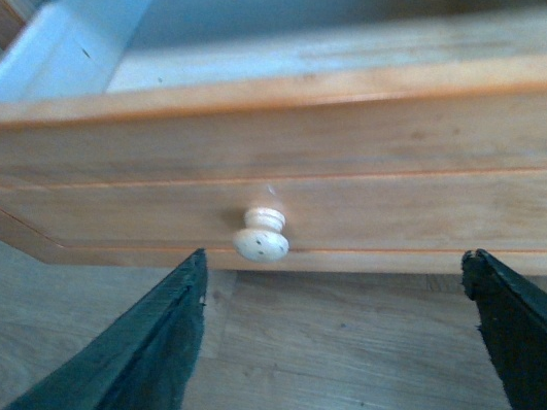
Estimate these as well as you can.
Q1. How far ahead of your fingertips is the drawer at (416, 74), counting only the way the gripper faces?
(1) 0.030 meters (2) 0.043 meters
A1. 2

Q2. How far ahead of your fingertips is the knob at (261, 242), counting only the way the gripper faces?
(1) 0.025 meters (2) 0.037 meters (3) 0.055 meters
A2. 3

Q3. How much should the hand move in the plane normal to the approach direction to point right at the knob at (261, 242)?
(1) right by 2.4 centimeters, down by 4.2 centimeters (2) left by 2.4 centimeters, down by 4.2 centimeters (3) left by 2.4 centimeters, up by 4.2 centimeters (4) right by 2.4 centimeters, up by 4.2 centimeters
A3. 2

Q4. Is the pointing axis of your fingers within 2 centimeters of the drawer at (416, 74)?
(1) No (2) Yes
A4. 1

